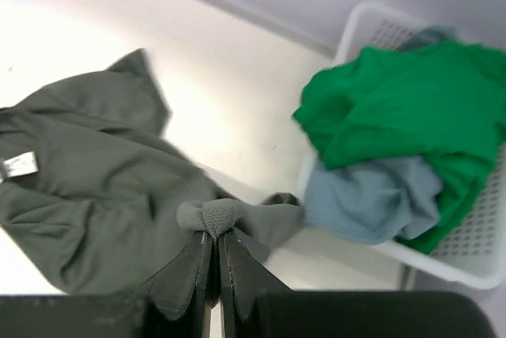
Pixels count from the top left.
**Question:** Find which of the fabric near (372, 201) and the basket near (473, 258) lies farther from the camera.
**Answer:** the basket

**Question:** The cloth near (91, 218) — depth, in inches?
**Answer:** roughly 17.8 inches

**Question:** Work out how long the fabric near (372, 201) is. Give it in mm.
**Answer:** roughly 125 millimeters

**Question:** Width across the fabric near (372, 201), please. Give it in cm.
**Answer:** roughly 8.5 centimeters

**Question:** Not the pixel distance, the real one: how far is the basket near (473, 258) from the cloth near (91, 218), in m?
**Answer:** roughly 0.470 meters

